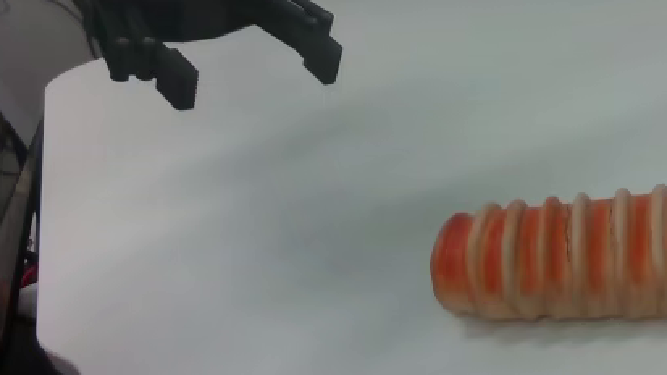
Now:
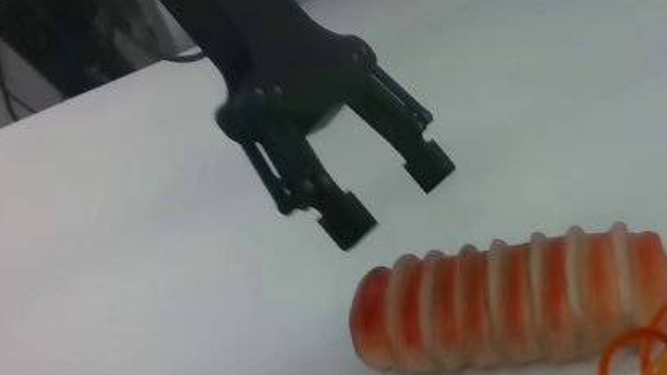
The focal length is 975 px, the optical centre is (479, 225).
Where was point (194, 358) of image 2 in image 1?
[274, 292]
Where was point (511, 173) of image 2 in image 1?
[594, 133]
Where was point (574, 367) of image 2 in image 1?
[654, 325]
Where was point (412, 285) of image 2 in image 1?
[494, 233]
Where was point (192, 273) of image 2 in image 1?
[274, 212]
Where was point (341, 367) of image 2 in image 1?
[417, 310]
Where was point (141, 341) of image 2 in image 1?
[222, 273]
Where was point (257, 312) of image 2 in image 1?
[336, 253]
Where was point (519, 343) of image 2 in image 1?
[598, 297]
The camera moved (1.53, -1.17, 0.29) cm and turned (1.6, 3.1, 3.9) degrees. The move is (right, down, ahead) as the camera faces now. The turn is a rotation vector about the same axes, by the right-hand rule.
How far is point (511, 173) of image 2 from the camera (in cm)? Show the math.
Match in image 1: (594, 133)
Lens distortion: small
Corrected for the turn = (594, 133) rotated by (-1.6, -3.1, -3.9) degrees = (535, 155)
Parallax in x = 535 - 511 = 24 px
Pixels from centre = 535 - 479 = 56 px
Depth = (focal length * move right - pixels from centre * move ahead) / parallax = (975 * 1.53 - 56 * 0.29) / 24 = (1491.75 - 16.24) / 24 = 1475.51 / 24 = 61.5 cm
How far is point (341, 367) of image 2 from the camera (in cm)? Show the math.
Match in image 1: (417, 310)
Lens distortion: small
Corrected for the turn = (417, 310) rotated by (-1.6, -3.1, -3.9) degrees = (370, 344)
Parallax in x = 370 - 341 = 29 px
Pixels from centre = 370 - 479 = -109 px
Depth = (focal length * move right - pixels from centre * move ahead) / parallax = (975 * 1.53 - (-109) * 0.29) / 29 = (1491.75 - (-31.61)) / 29 = 1523.36 / 29 = 52.5 cm
